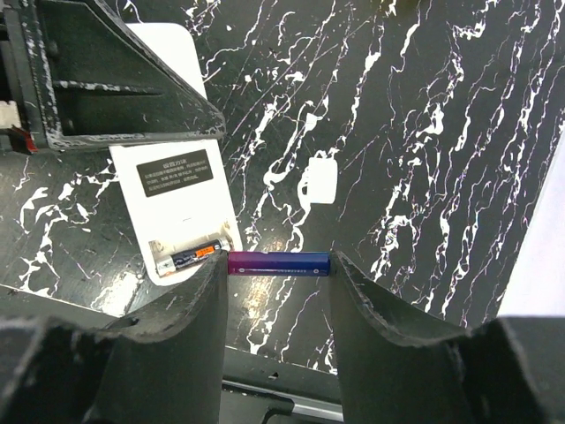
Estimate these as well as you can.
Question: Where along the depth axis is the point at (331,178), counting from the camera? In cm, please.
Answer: Approx. 38.7 centimetres

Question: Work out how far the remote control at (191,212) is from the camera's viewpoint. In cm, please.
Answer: Approx. 18.7 centimetres

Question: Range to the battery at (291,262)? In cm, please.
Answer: Approx. 14.6 centimetres

